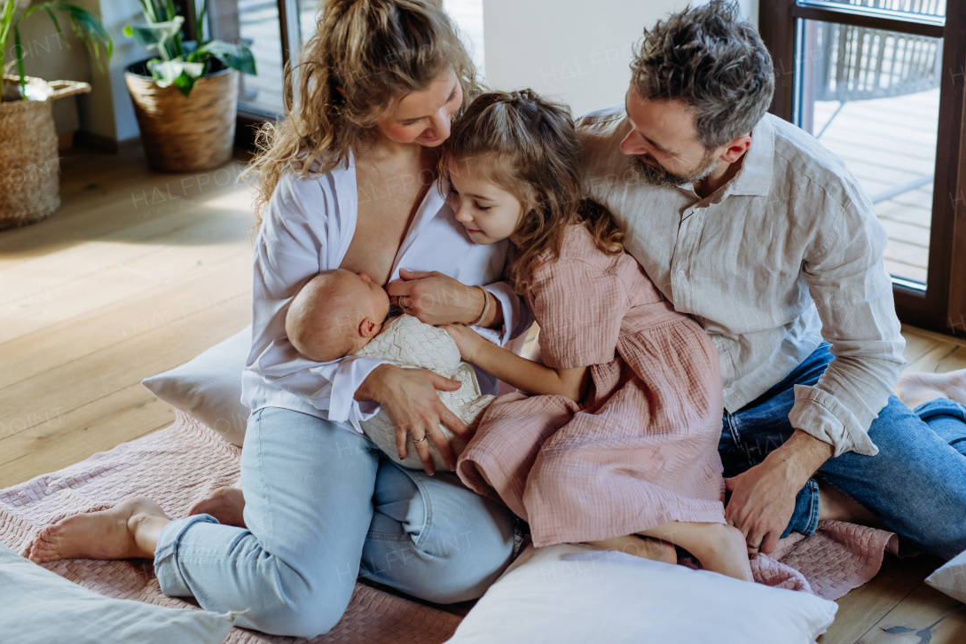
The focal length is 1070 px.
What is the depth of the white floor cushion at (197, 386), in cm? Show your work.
Endpoints: (241, 330), (240, 446)
Physical span ≈ 22.7 cm
Apparent span = √((241 − 240)² + (446 − 330)²) = 116 px
Depth = focal length × physical span ÷ apparent span = 1070 × 22.7 ÷ 116 = 209.4 cm
